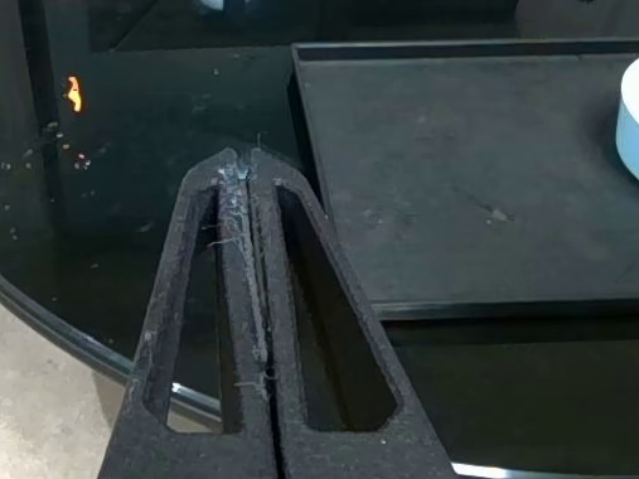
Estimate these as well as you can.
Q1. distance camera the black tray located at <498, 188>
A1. 533 millimetres or so.

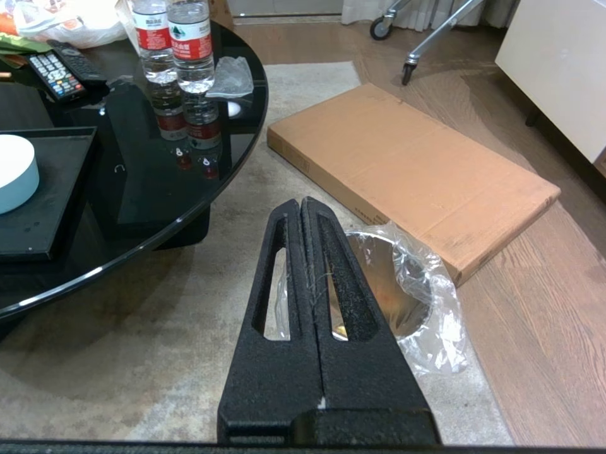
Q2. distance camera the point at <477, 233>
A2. 1005 millimetres or so.

